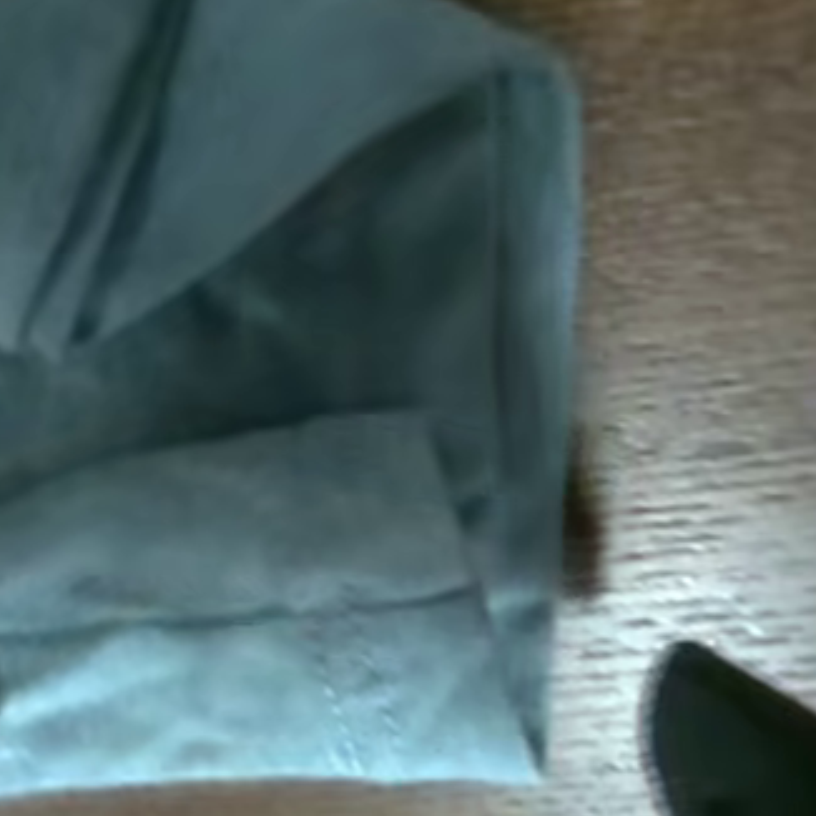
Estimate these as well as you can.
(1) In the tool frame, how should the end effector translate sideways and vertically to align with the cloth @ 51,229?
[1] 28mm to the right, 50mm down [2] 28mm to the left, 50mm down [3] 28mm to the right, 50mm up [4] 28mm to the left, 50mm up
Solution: 4
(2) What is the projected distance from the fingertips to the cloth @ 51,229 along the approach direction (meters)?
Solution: 0.014m
